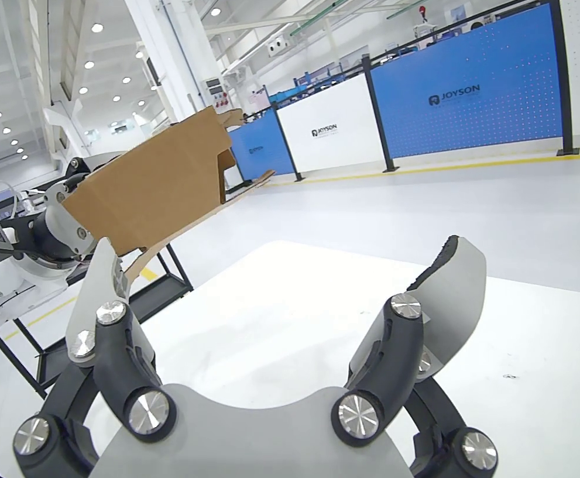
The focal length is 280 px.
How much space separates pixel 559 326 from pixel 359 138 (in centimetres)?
298.7

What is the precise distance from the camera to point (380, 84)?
2.667 meters

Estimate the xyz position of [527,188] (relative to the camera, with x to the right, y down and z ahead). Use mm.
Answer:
(1531, -325, 1887)

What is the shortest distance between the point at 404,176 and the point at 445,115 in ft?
2.057

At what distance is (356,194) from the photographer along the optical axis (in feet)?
9.140

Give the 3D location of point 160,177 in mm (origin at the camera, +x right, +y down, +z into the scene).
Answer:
(-108, -49, 219)

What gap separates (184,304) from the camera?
0.606m

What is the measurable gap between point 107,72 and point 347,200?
511.5 centimetres

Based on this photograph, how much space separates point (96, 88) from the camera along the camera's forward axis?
186.15 inches

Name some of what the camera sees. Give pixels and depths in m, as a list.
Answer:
- carton (153, 192): 0.222 m
- black frame stand (153, 284): 1.543 m

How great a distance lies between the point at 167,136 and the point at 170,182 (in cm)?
3.7

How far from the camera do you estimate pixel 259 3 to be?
5.278m

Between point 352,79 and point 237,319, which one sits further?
point 352,79

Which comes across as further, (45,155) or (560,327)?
(45,155)

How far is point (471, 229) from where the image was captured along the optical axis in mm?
1704

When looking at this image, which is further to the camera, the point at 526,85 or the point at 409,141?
the point at 409,141

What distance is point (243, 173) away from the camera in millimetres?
4368

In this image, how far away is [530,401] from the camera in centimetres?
25.8
